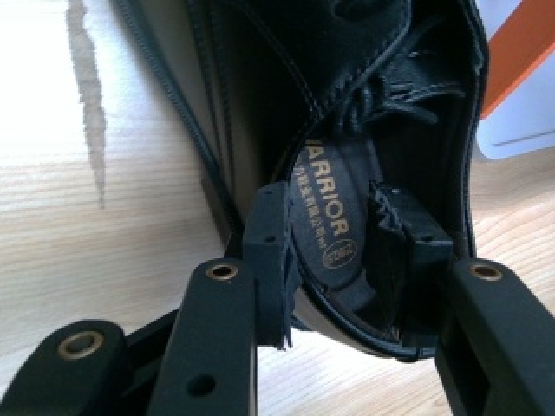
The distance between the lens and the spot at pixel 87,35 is 6.3 inches.
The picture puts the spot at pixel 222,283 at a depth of 2.8 inches.
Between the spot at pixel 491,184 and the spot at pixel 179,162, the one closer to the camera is the spot at pixel 179,162.
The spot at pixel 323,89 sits 4.2 inches from the camera.
